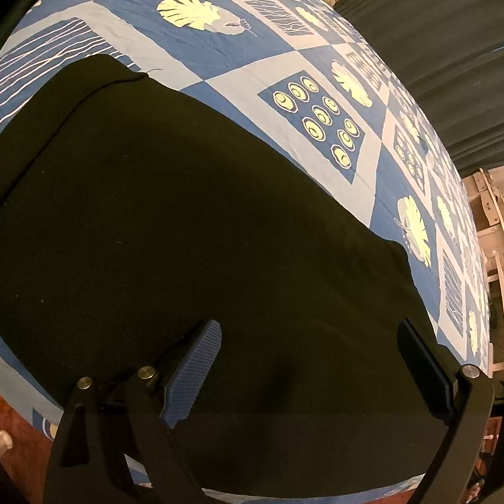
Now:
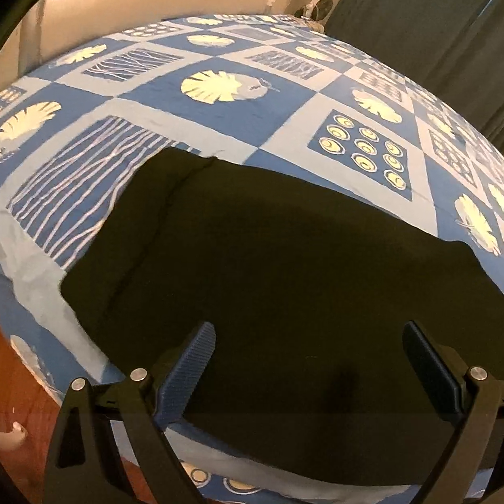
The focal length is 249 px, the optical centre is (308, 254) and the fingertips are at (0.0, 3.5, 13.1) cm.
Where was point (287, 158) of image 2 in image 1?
[230, 98]
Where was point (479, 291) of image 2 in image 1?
[402, 297]
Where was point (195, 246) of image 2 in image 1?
[82, 164]
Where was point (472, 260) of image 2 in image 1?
[404, 265]
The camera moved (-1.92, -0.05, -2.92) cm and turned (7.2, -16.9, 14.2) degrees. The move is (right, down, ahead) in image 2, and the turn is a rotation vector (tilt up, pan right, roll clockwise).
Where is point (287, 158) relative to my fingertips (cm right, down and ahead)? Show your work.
In image 1: (230, 98)
Lens distortion: too large to triangulate
Depth by eye ≈ 24.6 cm
Right of the camera ≈ -2.2 cm
Down from the camera ≈ -10.0 cm
Offset = (right, down, depth) − fingertips = (-2.2, -10.0, 24.6) − (0.0, 3.5, 13.1) = (-2.2, -13.5, 11.5) cm
Between the fingers? no
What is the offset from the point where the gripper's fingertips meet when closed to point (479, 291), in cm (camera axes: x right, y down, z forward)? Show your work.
In image 1: (402, 297)
Lens distortion: too large to triangulate
Depth by eye ≈ 20.3 cm
Right of the camera ≈ 17.0 cm
Down from the camera ≈ 3.7 cm
Offset = (right, down, depth) − fingertips = (17.0, 3.7, 20.3) − (0.0, 3.5, 13.1) = (17.0, 0.2, 7.2) cm
Between the fingers? no
